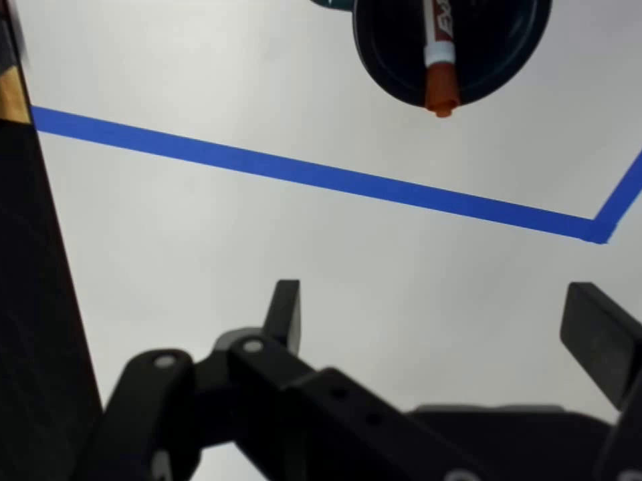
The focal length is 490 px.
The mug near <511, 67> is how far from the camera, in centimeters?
26.6 cm
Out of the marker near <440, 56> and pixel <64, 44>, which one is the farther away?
pixel <64, 44>
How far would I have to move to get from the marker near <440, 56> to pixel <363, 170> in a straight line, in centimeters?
16.8 cm
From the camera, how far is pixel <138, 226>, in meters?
0.493 m
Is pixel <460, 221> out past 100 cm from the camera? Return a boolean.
false
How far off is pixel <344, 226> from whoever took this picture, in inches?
18.6 in
